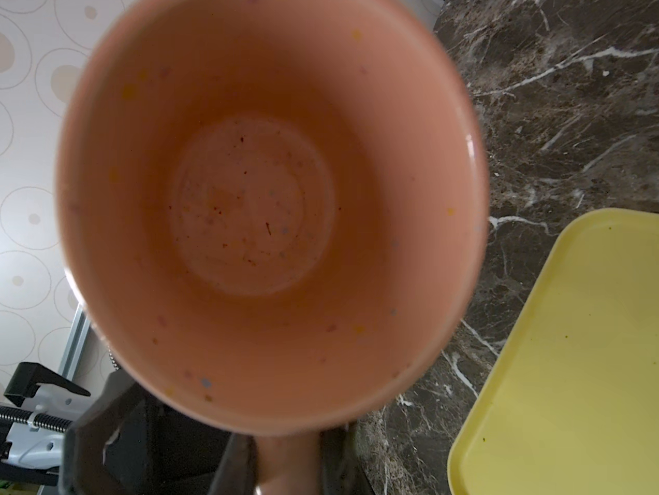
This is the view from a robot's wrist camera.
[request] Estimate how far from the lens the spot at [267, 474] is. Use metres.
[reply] 0.077 metres
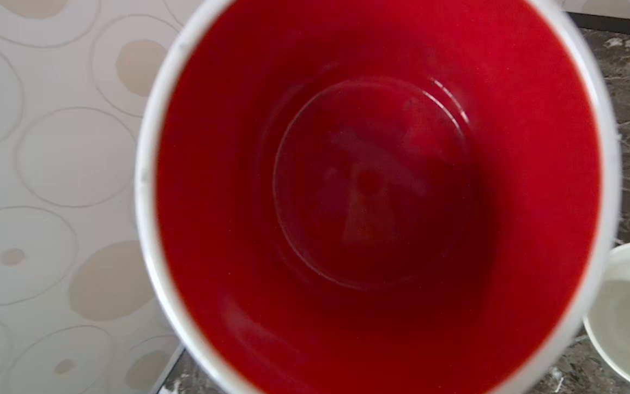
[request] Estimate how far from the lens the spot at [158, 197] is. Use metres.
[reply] 0.069 metres
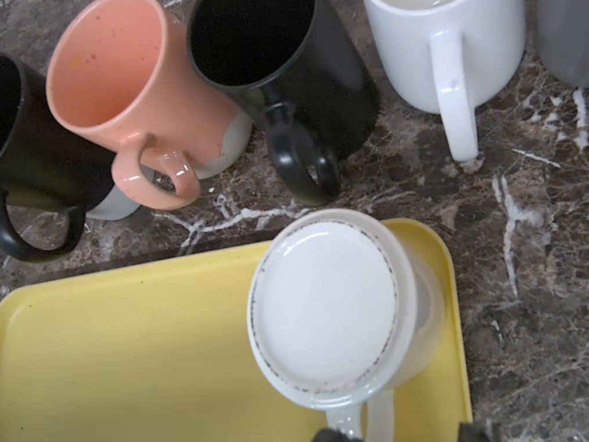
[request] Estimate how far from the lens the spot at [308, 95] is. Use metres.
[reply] 0.217 metres
